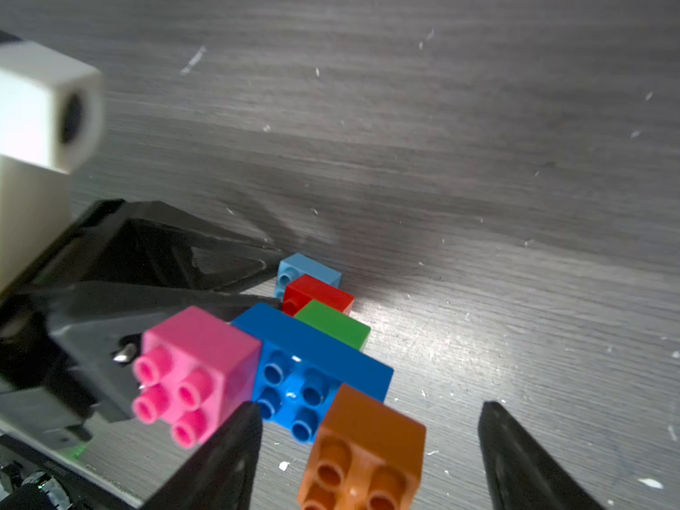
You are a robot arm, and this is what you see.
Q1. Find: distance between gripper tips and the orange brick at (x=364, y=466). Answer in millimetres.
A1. 15 mm

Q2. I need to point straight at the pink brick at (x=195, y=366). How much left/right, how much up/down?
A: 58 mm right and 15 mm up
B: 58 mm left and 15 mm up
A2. B

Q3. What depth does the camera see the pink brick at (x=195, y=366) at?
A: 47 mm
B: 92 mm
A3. B

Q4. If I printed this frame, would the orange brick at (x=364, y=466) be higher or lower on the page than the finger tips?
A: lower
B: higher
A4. A

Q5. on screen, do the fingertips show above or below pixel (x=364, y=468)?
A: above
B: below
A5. A

